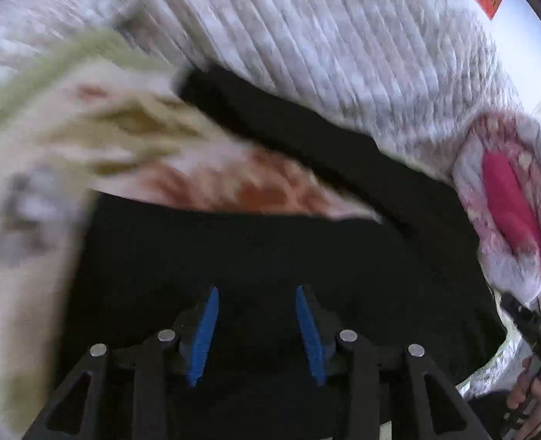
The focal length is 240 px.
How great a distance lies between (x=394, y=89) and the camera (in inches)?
14.76

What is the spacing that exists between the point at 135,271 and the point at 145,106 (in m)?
0.159

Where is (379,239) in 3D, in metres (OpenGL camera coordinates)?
(0.115, -0.020, -0.228)

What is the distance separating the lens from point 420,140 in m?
0.466

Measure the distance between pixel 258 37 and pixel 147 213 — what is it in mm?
359

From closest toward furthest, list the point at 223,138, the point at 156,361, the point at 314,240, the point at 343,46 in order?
the point at 156,361 → the point at 314,240 → the point at 223,138 → the point at 343,46

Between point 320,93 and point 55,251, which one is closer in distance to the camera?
point 55,251

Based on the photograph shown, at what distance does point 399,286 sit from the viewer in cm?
19.9

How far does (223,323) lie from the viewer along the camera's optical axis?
0.408 ft

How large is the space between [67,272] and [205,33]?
1.297ft

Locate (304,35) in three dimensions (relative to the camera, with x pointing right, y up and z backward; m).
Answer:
(0.067, 0.327, -0.320)

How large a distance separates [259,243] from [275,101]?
218mm

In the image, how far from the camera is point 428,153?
50.7cm

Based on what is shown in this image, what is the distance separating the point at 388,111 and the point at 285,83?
0.224 metres

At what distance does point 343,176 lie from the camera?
0.847ft

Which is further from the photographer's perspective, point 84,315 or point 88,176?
point 88,176

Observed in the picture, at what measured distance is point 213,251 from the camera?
0.490 ft

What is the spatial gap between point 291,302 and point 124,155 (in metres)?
0.168

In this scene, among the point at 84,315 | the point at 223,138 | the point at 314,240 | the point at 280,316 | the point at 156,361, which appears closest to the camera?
the point at 156,361

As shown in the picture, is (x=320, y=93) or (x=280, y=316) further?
(x=320, y=93)

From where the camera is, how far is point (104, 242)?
0.381ft

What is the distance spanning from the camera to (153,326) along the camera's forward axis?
0.105 metres

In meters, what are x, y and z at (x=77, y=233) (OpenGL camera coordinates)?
(-0.118, -0.007, -0.108)
